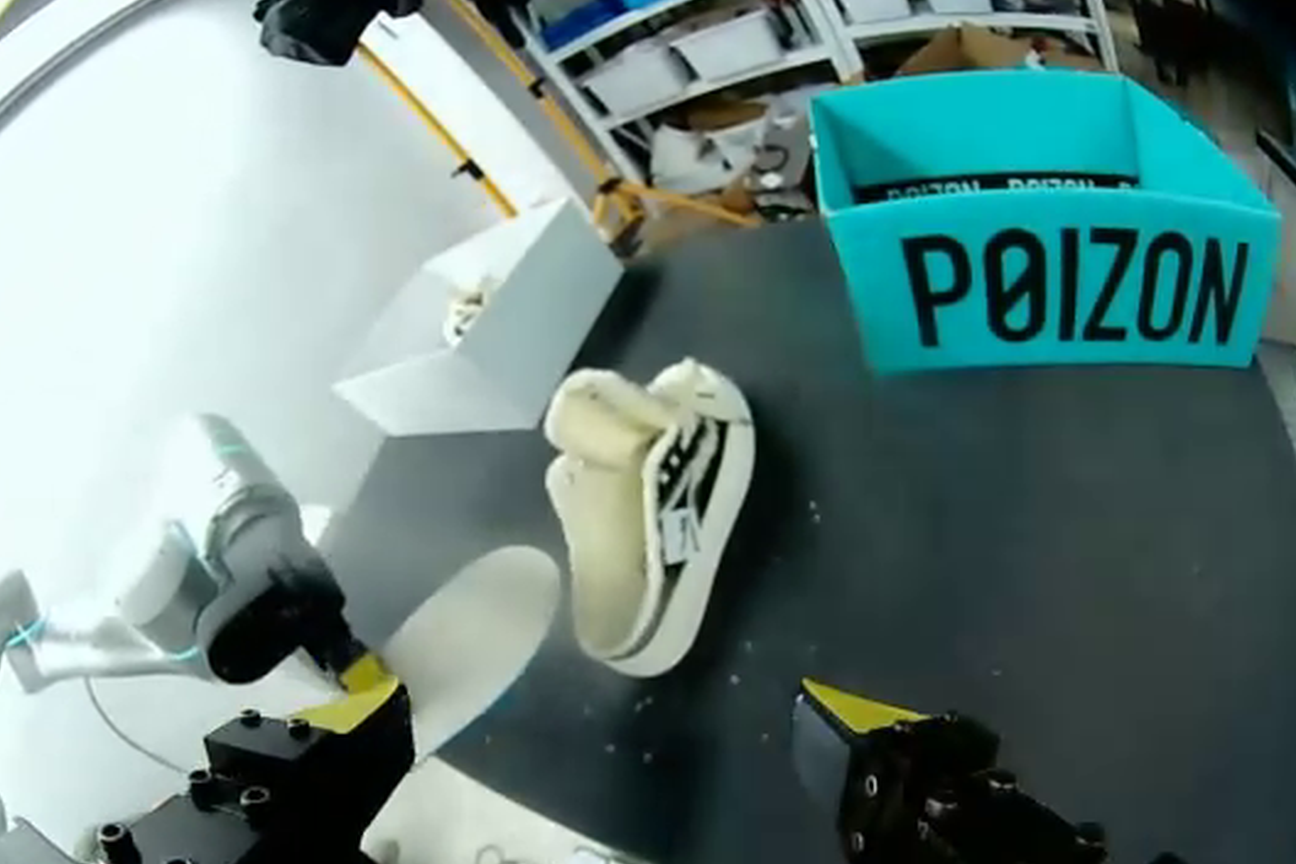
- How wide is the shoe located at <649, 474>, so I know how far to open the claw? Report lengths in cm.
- 12.8 cm
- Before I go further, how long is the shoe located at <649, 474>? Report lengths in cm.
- 19.7 cm
